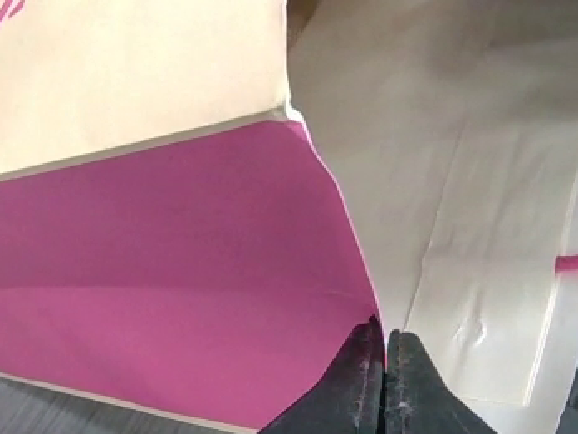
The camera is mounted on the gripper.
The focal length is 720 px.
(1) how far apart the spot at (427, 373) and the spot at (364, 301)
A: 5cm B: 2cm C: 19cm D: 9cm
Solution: B
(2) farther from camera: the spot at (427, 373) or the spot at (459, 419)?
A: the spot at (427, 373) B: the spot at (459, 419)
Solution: A
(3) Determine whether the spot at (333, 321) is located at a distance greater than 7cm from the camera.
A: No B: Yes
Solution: B
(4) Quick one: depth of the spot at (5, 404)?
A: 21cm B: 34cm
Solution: B
